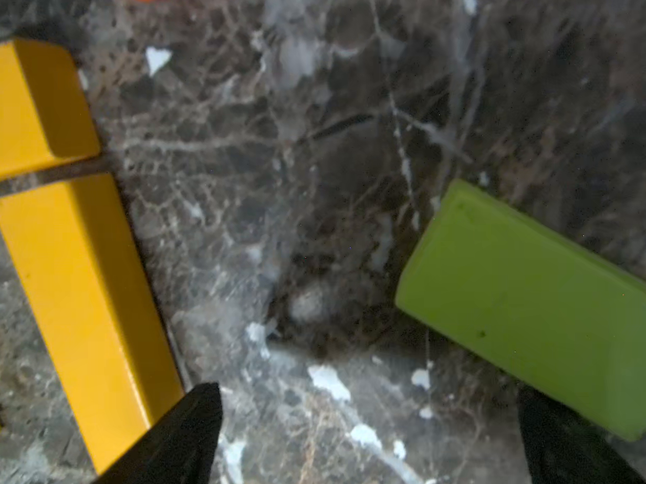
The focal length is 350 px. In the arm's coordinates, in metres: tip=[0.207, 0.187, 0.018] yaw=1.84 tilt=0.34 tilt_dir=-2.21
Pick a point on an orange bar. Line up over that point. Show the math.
Orange bar: pixel (63, 224)
Where the gripper would land: (377, 371)
Gap right in the picture ≈ -0.084 m
Gap up in the picture ≈ 0.041 m
Picture right, in the arm's axes = (cos(yaw), sin(yaw)) = (cos(1.84), sin(1.84)) = (-0.266, 0.964)
Picture up, in the arm's axes = (-sin(yaw), cos(yaw)) = (-0.964, -0.266)
Move = gap right × picture right + gap up × picture up = -0.084 × (-0.266, 0.964) + 0.041 × (-0.964, -0.266) = (-0.017, -0.092) m
Goal = tip + move = (0.207, 0.187) + (-0.017, -0.092) = (0.190, 0.095) m
Distance to move = √((-0.017)² + (-0.092)²) = 0.094 m
Lined up to begin with (within 0.02 m)? 0.094 ≥ 0.02, so no
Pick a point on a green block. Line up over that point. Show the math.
Green block: pixel (606, 373)
Where the gripper would land: (377, 371)
Gap right in the picture ≈ 0.054 m
Gap up in the picture ≈ 0.017 m
Picture right, in the arm's axes = (cos(yaw), sin(yaw)) = (cos(1.84), sin(1.84)) = (-0.266, 0.964)
Picture up, in the arm's axes = (-sin(yaw), cos(yaw)) = (-0.964, -0.266)
Move = gap right × picture right + gap up × picture up = 0.054 × (-0.266, 0.964) + 0.017 × (-0.964, -0.266) = (-0.031, 0.048) m
Goal = tip + move = (0.207, 0.187) + (-0.031, 0.048) = (0.176, 0.235) m
Distance to move = √((-0.031)² + 0.048²) = 0.057 m
Lined up to begin with (within 0.02 m)? 0.057 ≥ 0.02, so no
